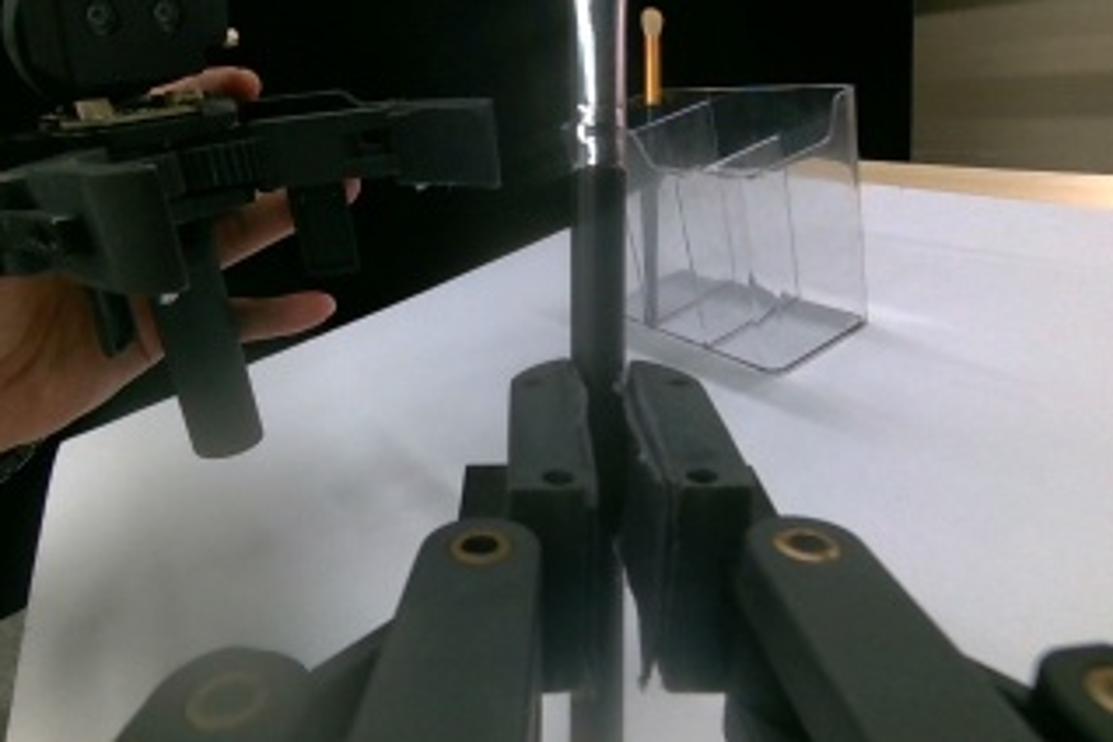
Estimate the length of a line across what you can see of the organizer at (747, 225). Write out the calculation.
Actual size ≈ 12.0 cm
Edges: (747, 89), (747, 362)
Size in pixels = 362 − 89 = 273 px
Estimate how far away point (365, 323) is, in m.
0.50
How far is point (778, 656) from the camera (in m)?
0.06
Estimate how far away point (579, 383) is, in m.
0.09
